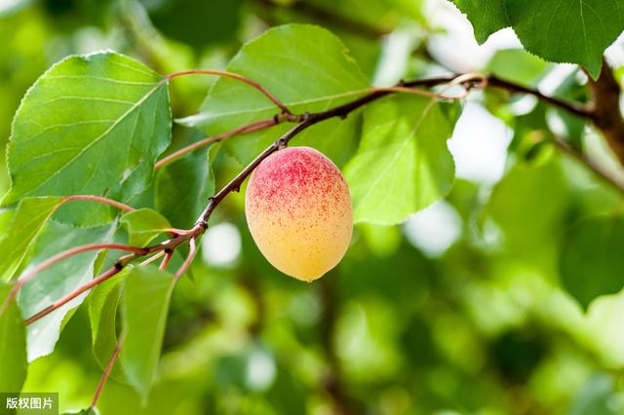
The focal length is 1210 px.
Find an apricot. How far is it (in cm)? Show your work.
Pixel: (299, 212)
Edges: (286, 148), (313, 280)
Apparent size = sqrt((313 - 286)**2 + (280 - 148)**2) = 135 px
True size ~ 4.4 cm
Depth = focal length * true size / apparent size = 1210 * 4.4 / 135 = 39.4 cm
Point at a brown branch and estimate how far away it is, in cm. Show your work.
Pixel: (279, 145)
Edges: (25, 320), (571, 102)
Apparent size = sqrt((571 - 25)**2 + (320 - 102)**2) = 588 px
True size ~ 21.4 cm
Depth = focal length * true size / apparent size = 1210 * 21.4 / 588 = 44.0 cm
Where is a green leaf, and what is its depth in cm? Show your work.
Pixel: (293, 83)
Edges: (182, 122), (360, 71)
Apparent size = sqrt((360 - 182)**2 + (122 - 71)**2) = 185 px
True size ~ 7.2 cm
Depth = focal length * true size / apparent size = 1210 * 7.2 / 185 = 47.1 cm
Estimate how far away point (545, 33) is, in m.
0.41
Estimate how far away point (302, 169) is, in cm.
39.8
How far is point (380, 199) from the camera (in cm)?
48.2
